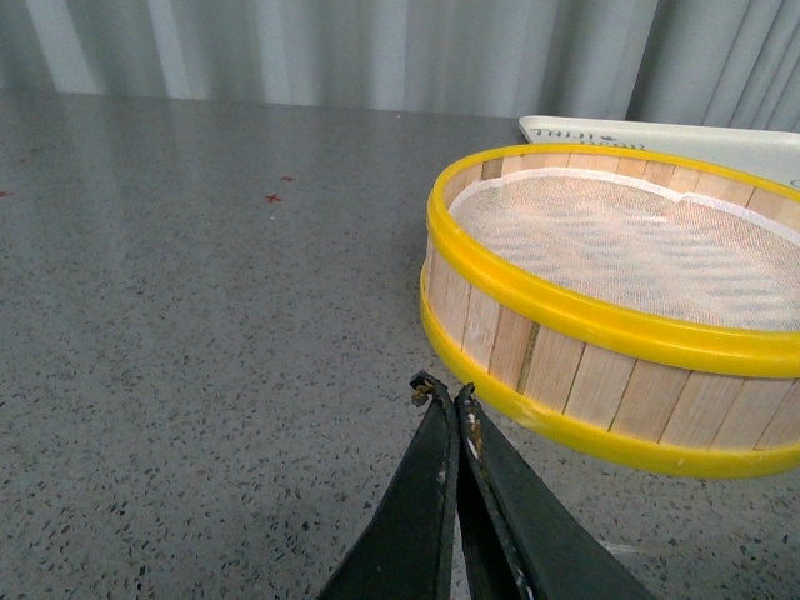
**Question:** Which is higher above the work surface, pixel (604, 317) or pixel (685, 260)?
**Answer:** It's pixel (604, 317).

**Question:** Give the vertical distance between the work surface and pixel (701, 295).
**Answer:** It's 28 millimeters up.

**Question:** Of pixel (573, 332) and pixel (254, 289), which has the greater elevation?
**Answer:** It's pixel (573, 332).

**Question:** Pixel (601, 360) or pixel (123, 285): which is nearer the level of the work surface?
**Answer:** It's pixel (123, 285).

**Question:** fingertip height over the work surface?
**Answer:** I'd estimate 82 millimeters.

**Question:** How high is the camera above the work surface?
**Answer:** The camera is at 155 millimeters.

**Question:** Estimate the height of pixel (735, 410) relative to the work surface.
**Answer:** It's 36 millimeters up.

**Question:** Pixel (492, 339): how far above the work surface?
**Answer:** Its height is 33 millimeters.

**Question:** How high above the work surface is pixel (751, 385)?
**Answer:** It's 47 millimeters up.

